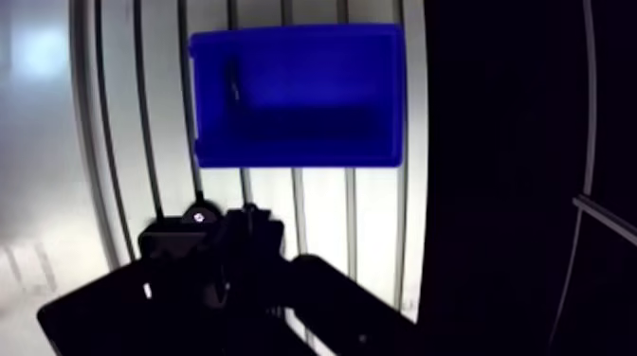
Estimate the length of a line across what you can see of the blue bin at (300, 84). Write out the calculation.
True size ≈ 10.1 cm
Opposite edges: (297, 27), (298, 166)
Apparent size = √((298 − 297)² + (166 − 27)²) = 139 px
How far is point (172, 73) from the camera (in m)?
0.32
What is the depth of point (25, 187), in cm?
34.8
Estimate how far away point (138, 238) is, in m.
0.35
